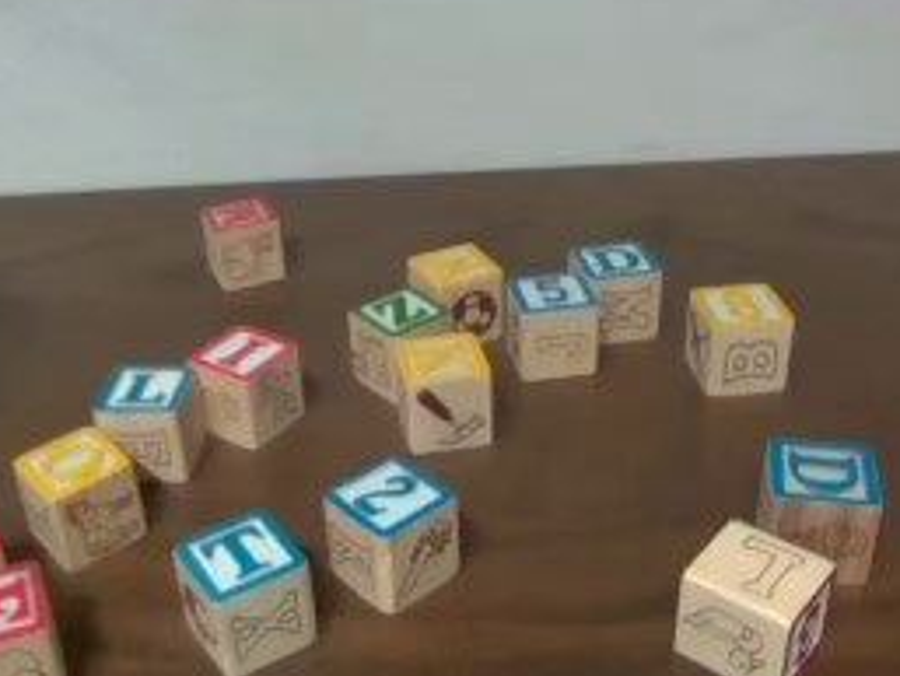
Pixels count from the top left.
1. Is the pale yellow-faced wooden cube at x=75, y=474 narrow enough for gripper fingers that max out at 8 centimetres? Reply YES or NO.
YES
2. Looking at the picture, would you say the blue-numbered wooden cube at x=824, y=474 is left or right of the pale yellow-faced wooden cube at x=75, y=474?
right
